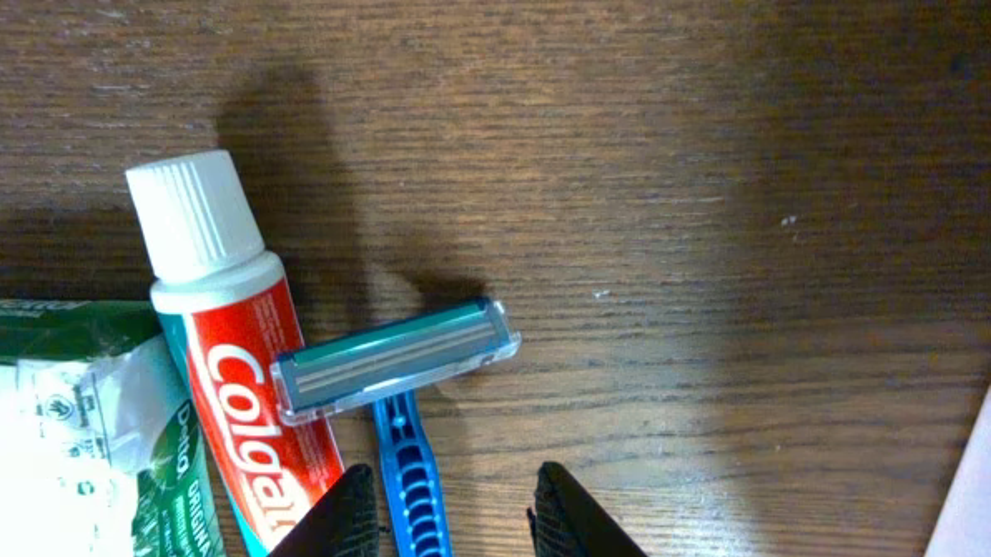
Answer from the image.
### Is the toothpaste tube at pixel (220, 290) left of the claw?
Yep

### Which side should the gripper move toward to increase its distance from the green-white packet?
Right

### Which is it in the photo: is the toothpaste tube up or down from the green-white packet?
Up

